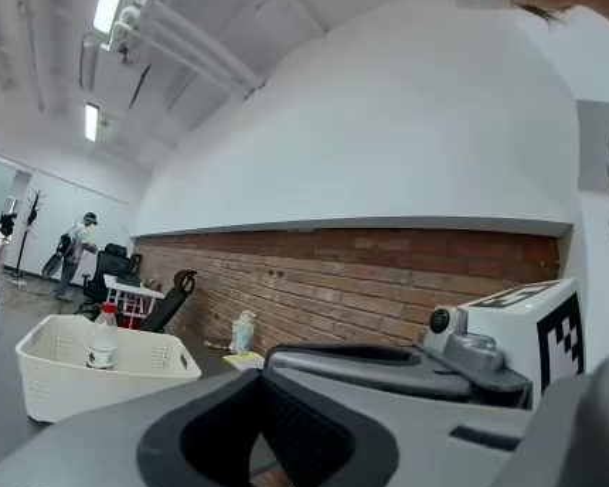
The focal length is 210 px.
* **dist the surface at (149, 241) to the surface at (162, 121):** 197.1 centimetres
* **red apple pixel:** not found
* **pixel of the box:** (70, 381)
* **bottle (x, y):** (104, 339)
